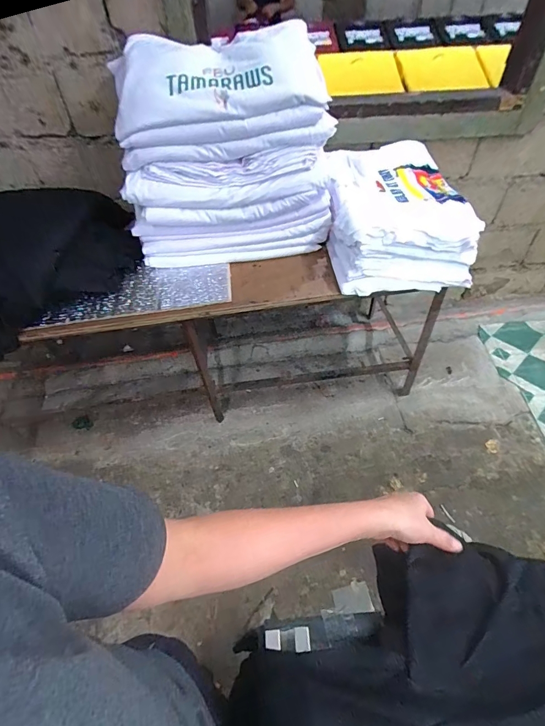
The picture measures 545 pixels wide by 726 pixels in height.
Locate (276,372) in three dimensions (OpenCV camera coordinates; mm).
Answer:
(19, 42, 1689)

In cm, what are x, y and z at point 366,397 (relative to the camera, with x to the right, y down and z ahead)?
(41.1, 15.3, 158.5)

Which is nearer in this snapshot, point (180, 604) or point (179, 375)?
point (180, 604)

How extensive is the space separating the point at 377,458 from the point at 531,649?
103.5 centimetres

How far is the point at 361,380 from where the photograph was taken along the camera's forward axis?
1.60 metres

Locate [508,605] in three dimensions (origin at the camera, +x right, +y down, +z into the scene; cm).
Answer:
(25.8, 26.5, 39.6)

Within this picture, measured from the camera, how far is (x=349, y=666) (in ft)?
1.21

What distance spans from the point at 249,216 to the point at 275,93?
30.5 centimetres

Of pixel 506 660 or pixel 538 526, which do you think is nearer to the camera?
pixel 506 660

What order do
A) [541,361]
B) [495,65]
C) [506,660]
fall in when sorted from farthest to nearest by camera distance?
1. [495,65]
2. [541,361]
3. [506,660]

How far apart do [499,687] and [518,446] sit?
4.140 ft

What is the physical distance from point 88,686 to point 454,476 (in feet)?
4.62

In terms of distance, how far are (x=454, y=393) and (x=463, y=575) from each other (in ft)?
4.05

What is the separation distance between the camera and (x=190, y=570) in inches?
12.86

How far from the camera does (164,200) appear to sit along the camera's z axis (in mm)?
1019

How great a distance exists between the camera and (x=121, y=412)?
5.066 feet

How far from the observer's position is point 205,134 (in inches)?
37.47

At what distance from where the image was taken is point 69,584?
0.20 meters

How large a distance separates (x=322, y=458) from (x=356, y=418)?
0.747 ft

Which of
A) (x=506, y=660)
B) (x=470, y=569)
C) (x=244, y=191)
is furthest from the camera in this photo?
(x=244, y=191)

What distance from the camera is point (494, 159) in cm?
137.6

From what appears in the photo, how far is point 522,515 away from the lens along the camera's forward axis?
122.8cm
